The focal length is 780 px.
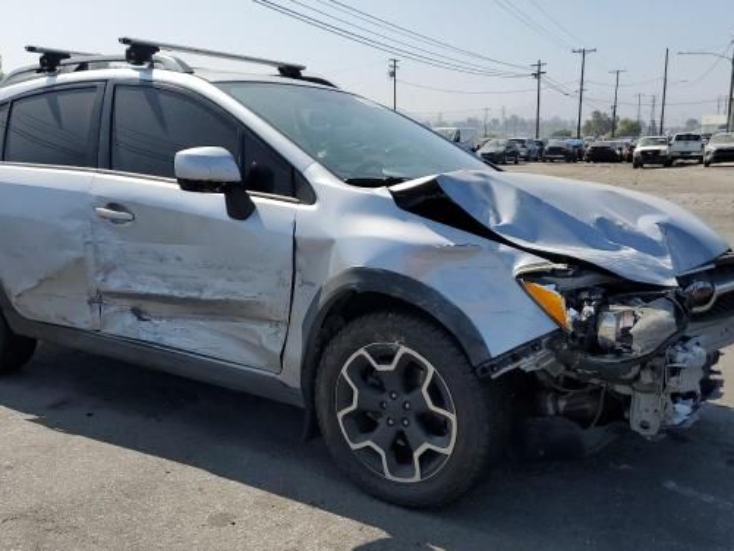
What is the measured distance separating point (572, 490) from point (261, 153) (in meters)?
2.04

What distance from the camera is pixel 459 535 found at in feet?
9.89

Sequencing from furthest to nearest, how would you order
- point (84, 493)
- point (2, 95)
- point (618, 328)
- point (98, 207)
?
point (2, 95) > point (98, 207) > point (84, 493) > point (618, 328)

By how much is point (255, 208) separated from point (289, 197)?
0.54 feet

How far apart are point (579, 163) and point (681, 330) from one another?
50038 millimetres

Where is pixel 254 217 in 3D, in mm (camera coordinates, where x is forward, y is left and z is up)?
(3430, 499, 255)

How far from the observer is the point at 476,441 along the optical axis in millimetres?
2916

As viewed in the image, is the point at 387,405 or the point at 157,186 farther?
the point at 157,186

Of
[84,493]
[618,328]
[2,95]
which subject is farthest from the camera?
[2,95]

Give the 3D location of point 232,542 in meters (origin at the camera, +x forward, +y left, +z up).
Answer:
(2.93, 0.52, -1.03)

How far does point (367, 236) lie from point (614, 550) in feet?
5.01

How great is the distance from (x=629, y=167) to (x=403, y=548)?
133ft

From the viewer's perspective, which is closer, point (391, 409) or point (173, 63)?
point (391, 409)

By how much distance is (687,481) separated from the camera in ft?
11.7

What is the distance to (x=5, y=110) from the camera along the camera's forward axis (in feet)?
15.5

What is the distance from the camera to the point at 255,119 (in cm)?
359

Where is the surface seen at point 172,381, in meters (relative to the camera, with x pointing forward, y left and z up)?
(4.85, 1.23, -0.67)

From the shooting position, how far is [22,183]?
4.36m

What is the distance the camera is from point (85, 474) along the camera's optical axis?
3514 millimetres

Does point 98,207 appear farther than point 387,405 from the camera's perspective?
Yes

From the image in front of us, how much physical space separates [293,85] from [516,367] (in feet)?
7.26

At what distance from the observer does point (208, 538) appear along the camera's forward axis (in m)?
2.96

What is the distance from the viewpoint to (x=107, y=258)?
12.9ft
